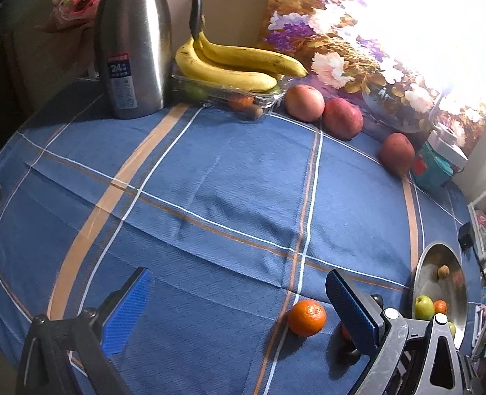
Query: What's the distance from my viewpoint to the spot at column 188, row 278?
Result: Approximately 0.182 m.
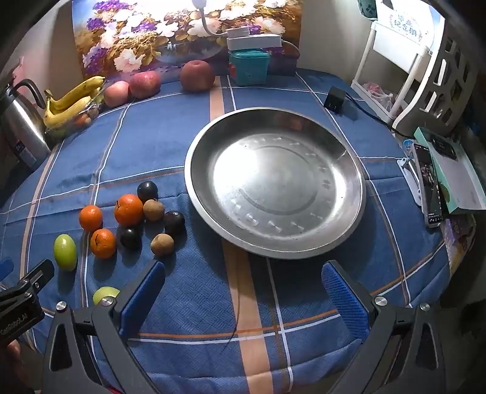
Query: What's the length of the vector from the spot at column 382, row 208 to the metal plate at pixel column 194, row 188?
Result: Somewhere around 0.273 m.
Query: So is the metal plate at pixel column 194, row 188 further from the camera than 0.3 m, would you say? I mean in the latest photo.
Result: Nope
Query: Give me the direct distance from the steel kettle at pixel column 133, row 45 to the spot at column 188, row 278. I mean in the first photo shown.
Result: I'd say 0.301 m.
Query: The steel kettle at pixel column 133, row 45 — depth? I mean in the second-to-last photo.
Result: The depth is 0.194 m.
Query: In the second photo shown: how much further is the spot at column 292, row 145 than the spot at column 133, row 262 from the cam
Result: Approximately 0.088 m.
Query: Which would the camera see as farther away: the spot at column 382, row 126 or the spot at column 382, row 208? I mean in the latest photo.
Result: The spot at column 382, row 126 is the more distant one.
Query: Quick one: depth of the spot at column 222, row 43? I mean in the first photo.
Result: It's 0.313 m away.
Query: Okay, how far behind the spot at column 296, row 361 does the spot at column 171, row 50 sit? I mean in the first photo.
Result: It's 0.116 m farther away.
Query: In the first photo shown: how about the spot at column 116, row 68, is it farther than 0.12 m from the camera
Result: Yep
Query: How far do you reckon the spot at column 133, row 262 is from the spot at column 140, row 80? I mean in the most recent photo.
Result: The distance is about 0.378 m.
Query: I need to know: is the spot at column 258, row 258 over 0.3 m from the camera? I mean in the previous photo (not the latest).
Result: Nope
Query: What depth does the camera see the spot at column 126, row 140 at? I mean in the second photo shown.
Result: Somewhere near 0.272 m.
